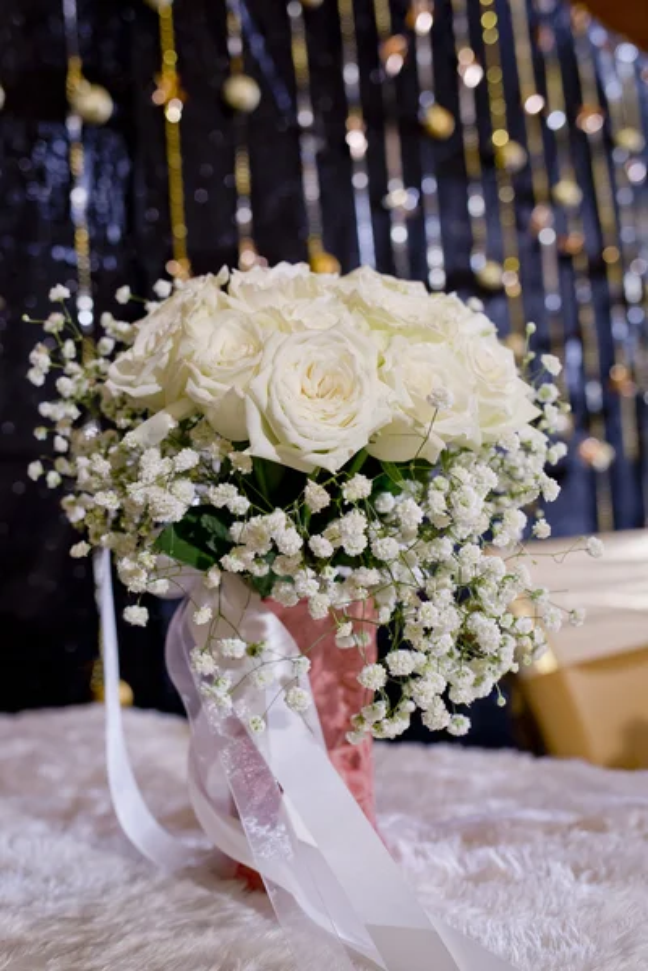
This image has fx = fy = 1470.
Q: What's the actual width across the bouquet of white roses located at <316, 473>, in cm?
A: Approx. 32.4 centimeters
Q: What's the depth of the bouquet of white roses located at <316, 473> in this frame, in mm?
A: Approx. 782 millimeters
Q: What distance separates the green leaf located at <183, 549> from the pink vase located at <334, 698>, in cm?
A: Approx. 13.6 centimeters
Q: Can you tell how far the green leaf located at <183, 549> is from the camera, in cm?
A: Approx. 81.4 centimeters
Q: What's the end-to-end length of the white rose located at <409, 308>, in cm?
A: Approx. 8.9 centimeters
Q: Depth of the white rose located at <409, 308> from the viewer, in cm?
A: Approx. 81.4 centimeters
